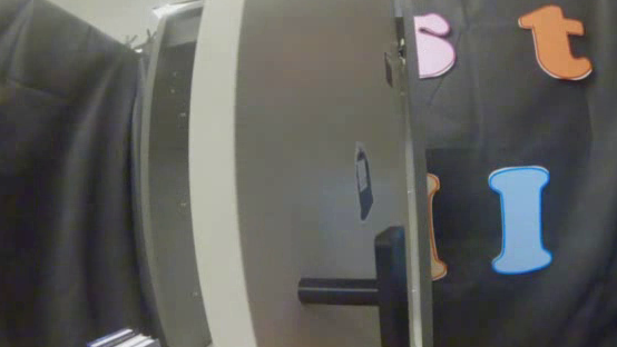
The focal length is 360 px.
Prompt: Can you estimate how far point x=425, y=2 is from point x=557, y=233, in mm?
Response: Looks like 770 mm.

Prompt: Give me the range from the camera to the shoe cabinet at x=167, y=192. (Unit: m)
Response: Depth: 0.509 m.

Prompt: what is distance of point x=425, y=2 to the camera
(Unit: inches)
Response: Maybe 33.8 in.

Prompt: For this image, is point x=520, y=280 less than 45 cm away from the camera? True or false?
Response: false

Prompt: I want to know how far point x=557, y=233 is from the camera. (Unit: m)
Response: Roughly 0.692 m.

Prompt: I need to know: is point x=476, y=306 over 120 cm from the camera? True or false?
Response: false

